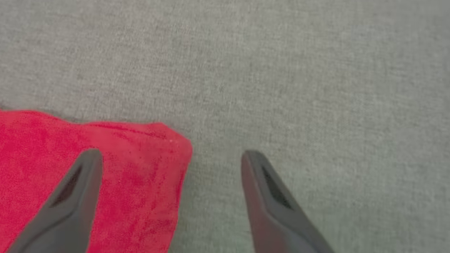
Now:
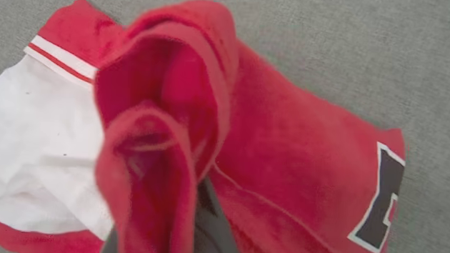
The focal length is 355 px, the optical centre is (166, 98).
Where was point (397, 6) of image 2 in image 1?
out of view
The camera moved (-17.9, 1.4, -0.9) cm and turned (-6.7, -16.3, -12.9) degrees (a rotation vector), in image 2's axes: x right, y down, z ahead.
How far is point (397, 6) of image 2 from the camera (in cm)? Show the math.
Match in image 1: out of view, so can't triangulate
Depth by eye ≈ 22.6 cm
